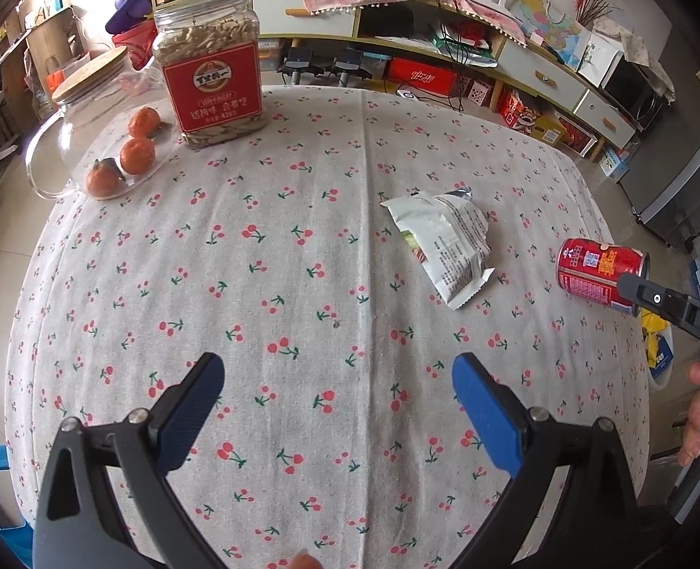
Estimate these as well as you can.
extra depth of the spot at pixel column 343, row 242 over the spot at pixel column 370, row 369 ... 33 mm.
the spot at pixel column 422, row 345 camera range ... 184 mm.
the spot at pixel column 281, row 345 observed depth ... 167 mm.
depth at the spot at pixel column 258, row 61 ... 177 mm.
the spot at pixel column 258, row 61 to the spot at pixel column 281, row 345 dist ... 234 mm.
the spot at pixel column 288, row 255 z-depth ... 191 mm.
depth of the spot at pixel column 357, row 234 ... 205 mm.
